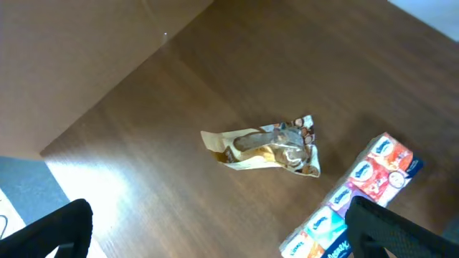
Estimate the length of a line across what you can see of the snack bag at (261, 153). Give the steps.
Physical size ≈ 17.6 cm
Endpoints: (217, 160), (315, 145)
Apparent size = √((315 − 217)² + (160 − 145)²) = 99 px
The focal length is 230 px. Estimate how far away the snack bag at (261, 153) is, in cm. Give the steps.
Depth = focal length × physical size / apparent size = 230 × 17.6 / 99 = 40.9 cm
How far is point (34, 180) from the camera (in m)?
1.43
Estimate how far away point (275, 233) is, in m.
0.42
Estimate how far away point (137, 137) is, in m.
0.50
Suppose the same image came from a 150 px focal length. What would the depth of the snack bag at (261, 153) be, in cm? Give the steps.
Depth = focal length × physical size / apparent size = 150 × 17.6 / 99 = 26.7 cm
